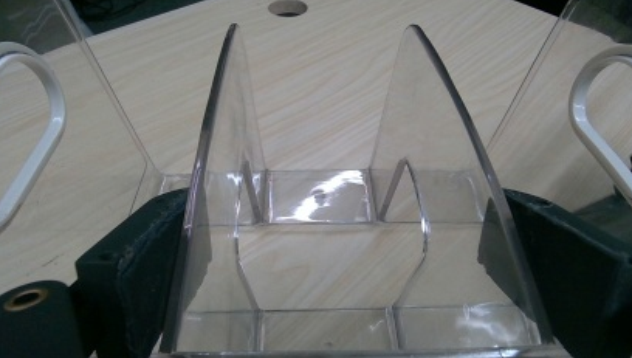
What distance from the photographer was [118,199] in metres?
0.241

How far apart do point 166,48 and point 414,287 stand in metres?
0.344

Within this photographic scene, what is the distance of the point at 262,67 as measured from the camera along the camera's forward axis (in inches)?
13.56

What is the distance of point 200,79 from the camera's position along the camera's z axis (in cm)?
32.9

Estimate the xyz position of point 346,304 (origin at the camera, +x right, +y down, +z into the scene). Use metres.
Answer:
(0.018, 0.074, 0.197)

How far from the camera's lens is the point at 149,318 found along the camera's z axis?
0.214 ft

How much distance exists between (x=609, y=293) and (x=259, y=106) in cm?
28.0

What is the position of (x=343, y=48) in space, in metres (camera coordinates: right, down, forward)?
(0.030, -0.142, 0.367)

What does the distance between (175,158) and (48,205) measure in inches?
3.60

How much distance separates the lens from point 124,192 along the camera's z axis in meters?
0.244

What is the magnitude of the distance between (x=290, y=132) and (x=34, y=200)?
195 millimetres

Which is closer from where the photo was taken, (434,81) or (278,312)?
(434,81)

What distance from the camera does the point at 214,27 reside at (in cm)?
39.2

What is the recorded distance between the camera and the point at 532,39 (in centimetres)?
38.7

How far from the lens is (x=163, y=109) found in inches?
11.88

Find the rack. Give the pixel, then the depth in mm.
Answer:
(319, 197), 244 mm

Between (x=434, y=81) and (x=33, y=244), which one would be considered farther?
(x=33, y=244)

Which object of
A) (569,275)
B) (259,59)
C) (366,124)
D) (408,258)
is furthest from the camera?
(259,59)
